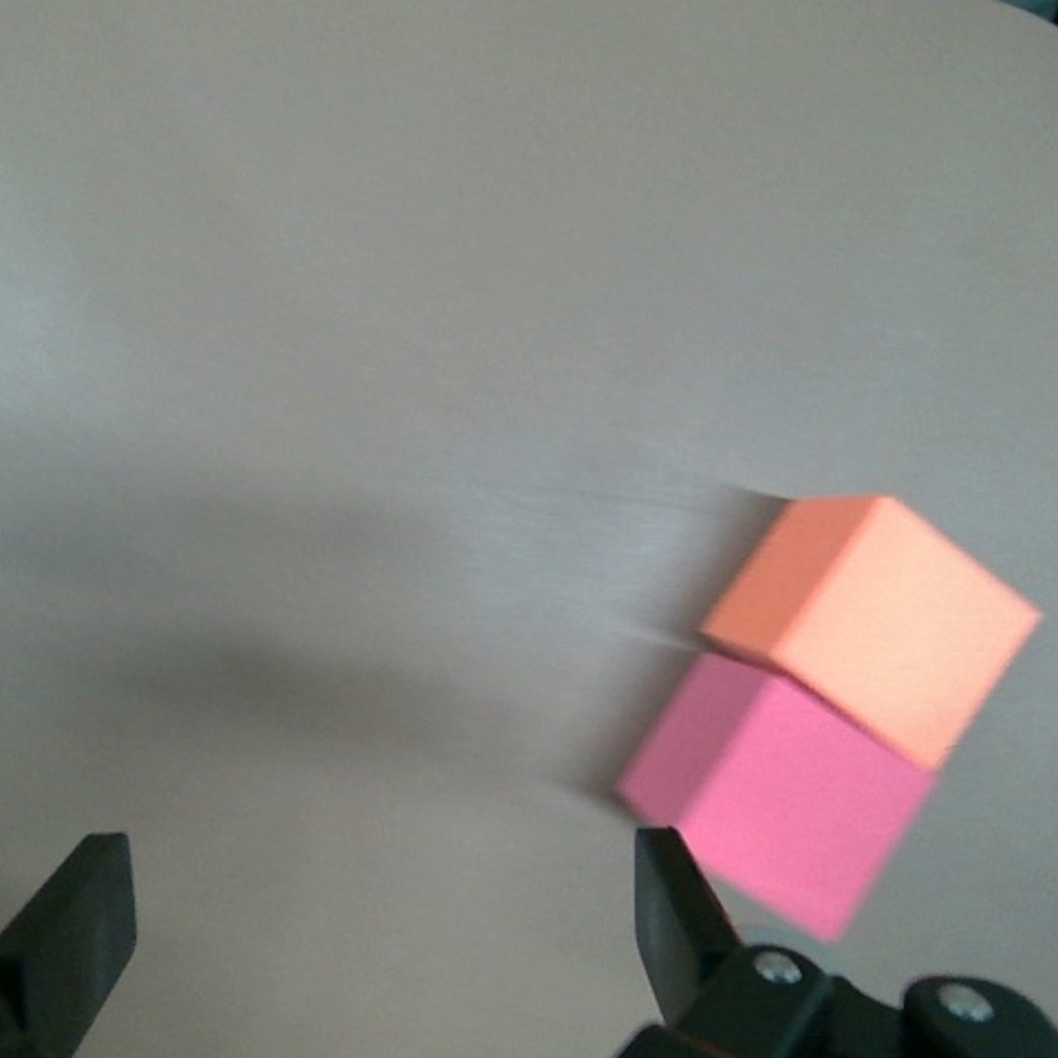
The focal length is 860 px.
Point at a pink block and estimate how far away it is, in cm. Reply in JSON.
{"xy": [792, 805], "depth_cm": 25.4}
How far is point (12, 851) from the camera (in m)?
0.304
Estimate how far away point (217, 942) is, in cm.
30.5
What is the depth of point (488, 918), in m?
0.308
